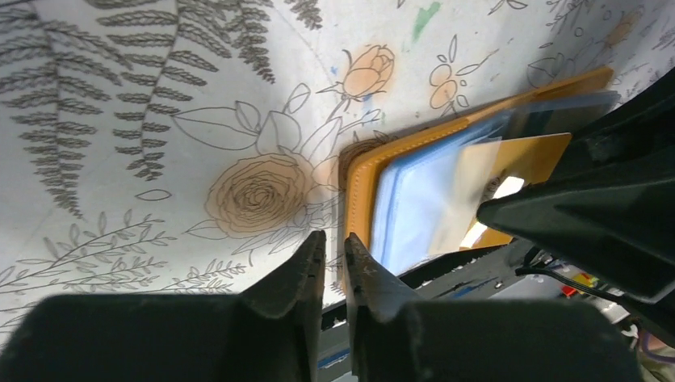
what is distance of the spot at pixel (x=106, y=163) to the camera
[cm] About 9.2 centimetres from the camera.
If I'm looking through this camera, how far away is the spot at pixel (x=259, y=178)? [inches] Roughly 4.7 inches from the viewpoint.
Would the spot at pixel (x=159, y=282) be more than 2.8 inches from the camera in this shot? Yep
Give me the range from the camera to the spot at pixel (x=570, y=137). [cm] Roughly 16.5 centimetres from the viewpoint.
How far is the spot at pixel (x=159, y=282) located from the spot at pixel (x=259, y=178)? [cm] It's about 5.9 centimetres.
